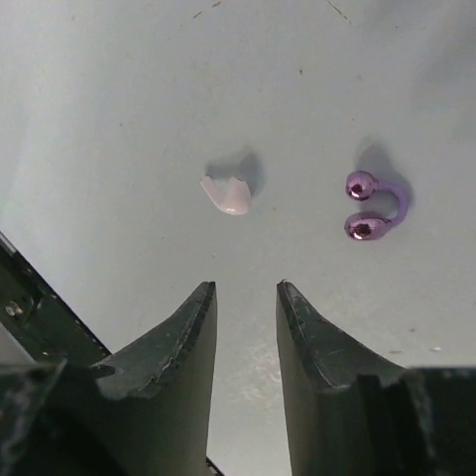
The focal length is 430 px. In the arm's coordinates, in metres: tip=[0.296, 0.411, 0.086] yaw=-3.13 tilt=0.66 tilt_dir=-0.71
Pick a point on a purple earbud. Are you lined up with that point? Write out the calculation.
Purple earbud: at (361, 185)
Spot straight below the gripper: (319, 220)
Offset right in the picture ≈ 0.020 m
Offset up in the picture ≈ 0.024 m
Picture right, in the arm's axes = (cos(yaw), sin(yaw)) = (cos(-3.13), sin(-3.13)) = (-1.000, -0.012)
Picture up, in the arm's axes = (-sin(yaw), cos(yaw)) = (0.012, -1.000)
Move = offset right × picture right + offset up × picture up = 0.020 × (-1.000, -0.012) + 0.024 × (0.012, -1.000) = (-0.020, -0.024) m
New position = tip + move = (0.296, 0.411) + (-0.020, -0.024) = (0.276, 0.387) m
Distance to move = √((-0.020)² + (-0.024)²) = 0.031 m
Lined up (within 0.02 m)? 0.031 ≥ 0.02, so no
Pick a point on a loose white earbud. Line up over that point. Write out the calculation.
Loose white earbud: at (228, 198)
Spot straight below the gripper: (319, 220)
Offset right in the picture ≈ -0.045 m
Offset up in the picture ≈ 0.005 m
Picture right, in the arm's axes = (cos(yaw), sin(yaw)) = (cos(-3.13), sin(-3.13)) = (-1.000, -0.012)
Picture up, in the arm's axes = (-sin(yaw), cos(yaw)) = (0.012, -1.000)
Move = offset right × picture right + offset up × picture up = -0.045 × (-1.000, -0.012) + 0.005 × (0.012, -1.000) = (0.045, -0.004) m
New position = tip + move = (0.296, 0.411) + (0.045, -0.004) = (0.341, 0.407) m
Distance to move = √(0.045² + (-0.004)²) = 0.045 m
Already lined up (within 0.02 m)? 0.045 ≥ 0.02, so no
